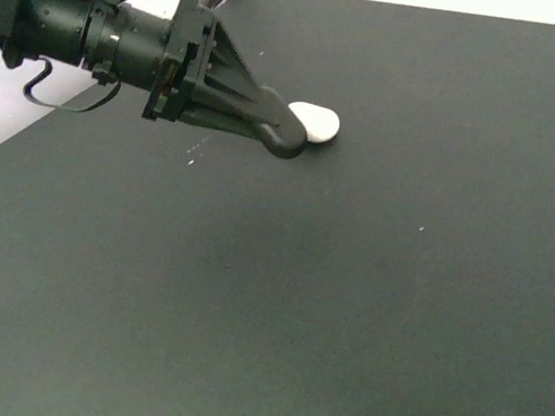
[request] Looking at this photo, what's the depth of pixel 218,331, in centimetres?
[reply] 35.8 cm
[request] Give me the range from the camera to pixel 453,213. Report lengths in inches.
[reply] 15.7 in
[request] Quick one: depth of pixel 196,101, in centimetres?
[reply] 37.4 cm
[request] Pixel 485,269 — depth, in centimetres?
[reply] 35.6 cm
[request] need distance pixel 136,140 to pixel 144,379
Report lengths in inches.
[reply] 11.9 in
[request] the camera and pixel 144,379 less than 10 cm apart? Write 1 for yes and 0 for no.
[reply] 0
